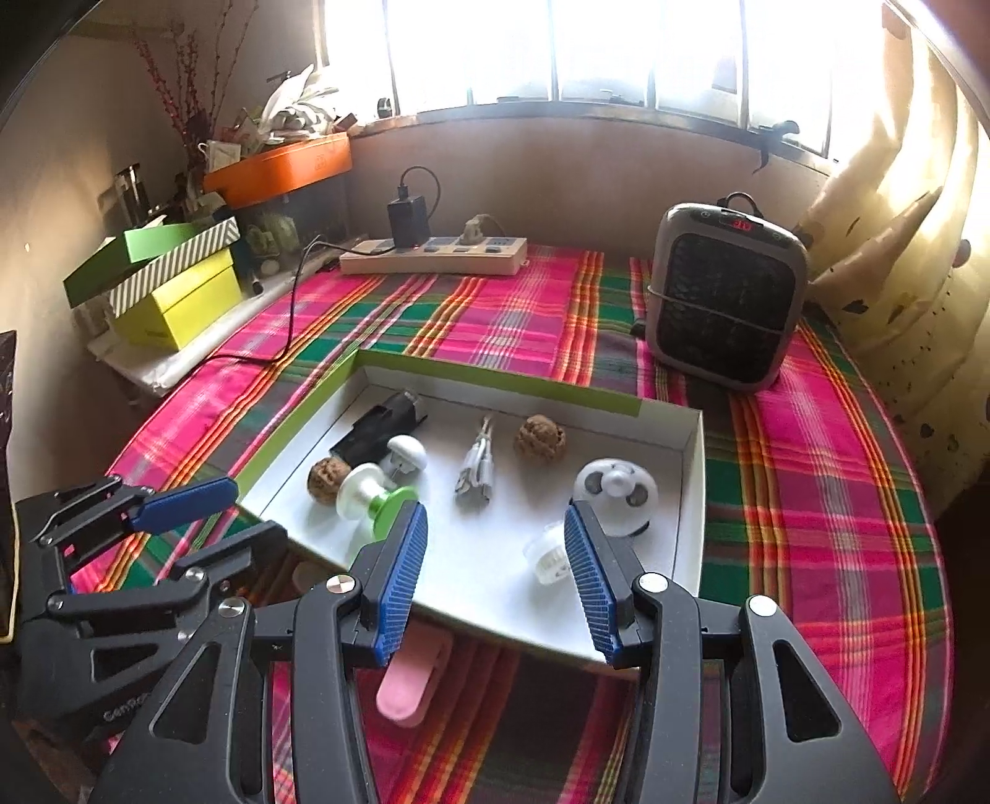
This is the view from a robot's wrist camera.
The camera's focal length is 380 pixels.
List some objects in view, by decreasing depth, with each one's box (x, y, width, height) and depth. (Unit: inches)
white cable: [458, 213, 48, 33], 17.7 in
black power adapter: [387, 184, 44, 65], 17.0 in
white power strip: [340, 237, 187, 39], 16.4 in
black plastic object: [330, 390, 96, 78], 8.6 in
black portable heater: [645, 193, 162, 198], 8.5 in
white round plastic object: [387, 435, 41, 39], 8.2 in
walnut: [514, 415, 52, 49], 8.1 in
walnut: [307, 456, 44, 49], 7.7 in
white round plastic object: [335, 463, 53, 58], 7.4 in
white round plastic object: [572, 458, 87, 78], 7.1 in
shallow white green box: [237, 350, 468, 314], 7.0 in
white round plastic object: [523, 521, 47, 64], 6.1 in
pink plastic object: [376, 620, 77, 108], 4.7 in

